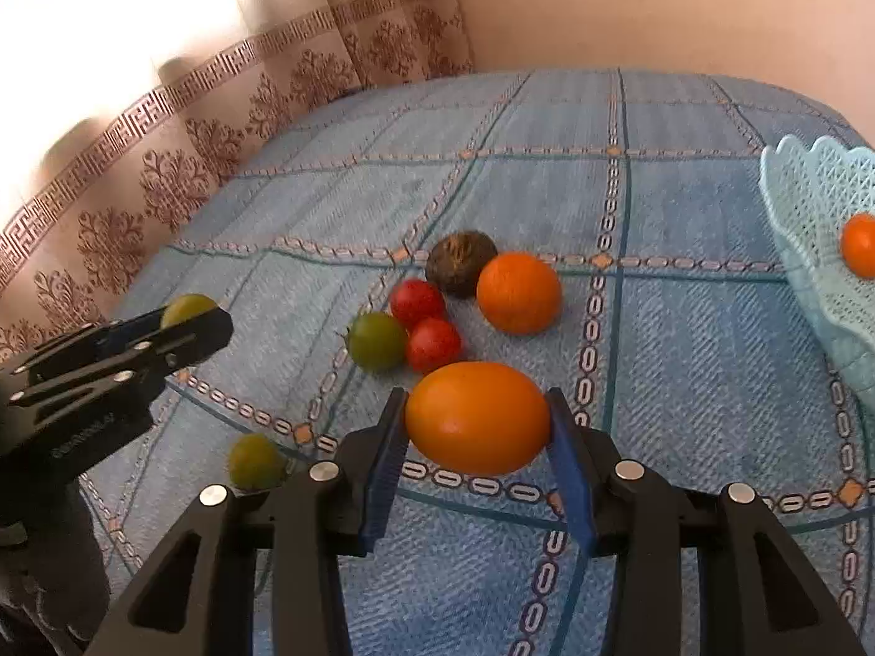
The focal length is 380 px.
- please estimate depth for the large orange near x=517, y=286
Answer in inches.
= 6.4
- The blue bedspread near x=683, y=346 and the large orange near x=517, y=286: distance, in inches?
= 3.2
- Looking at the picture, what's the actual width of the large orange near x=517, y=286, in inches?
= 1.5
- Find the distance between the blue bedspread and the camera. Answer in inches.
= 6.1
